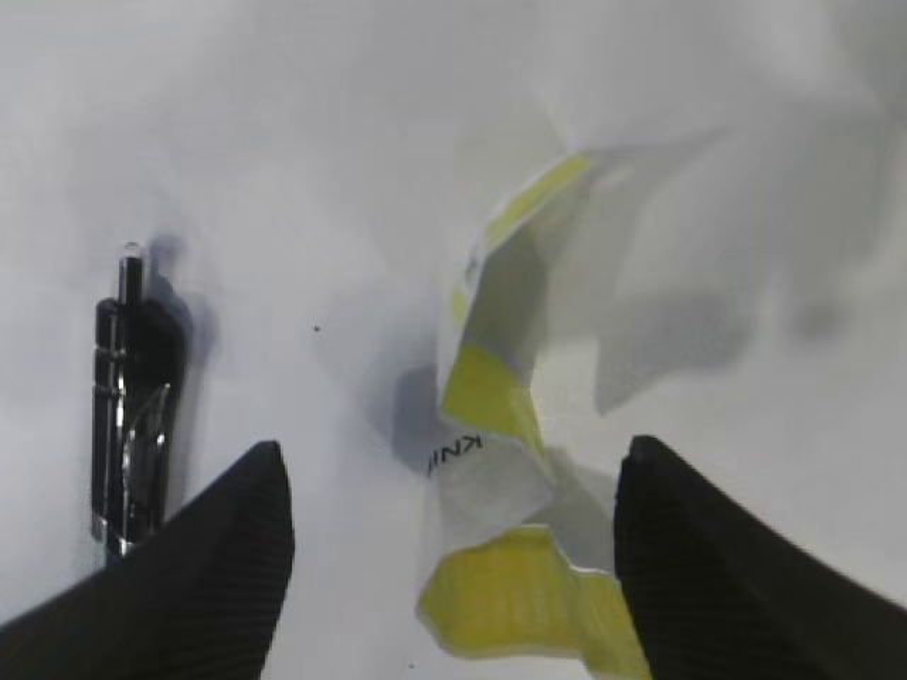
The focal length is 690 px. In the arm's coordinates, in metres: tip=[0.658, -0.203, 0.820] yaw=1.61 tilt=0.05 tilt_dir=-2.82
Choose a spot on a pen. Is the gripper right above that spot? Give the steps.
Pen: pixel (132, 411)
Where the gripper would land: (449, 395)
Offset right in the picture ≈ -0.060 m
Offset up in the picture ≈ 0.001 m
Picture right, in the arm's axes = (cos(yaw), sin(yaw)) = (cos(1.61), sin(1.61)) = (-0.039, 0.999)
Picture up, in the arm's axes = (-sin(yaw), cos(yaw)) = (-0.999, -0.039)
Move = offset right * picture right + offset up * picture up = -0.060 * (-0.039, 0.999) + 0.001 * (-0.999, -0.039) = (0.001, -0.060) m
Target = tip + move = (0.658, -0.203) + (0.001, -0.060) = (0.659, -0.263) m
Length of the move = sqrt(0.001^2 + (-0.060)^2) = 0.060 m
Lined up (within 0.02 m)? 0.060 >= 0.02, so no
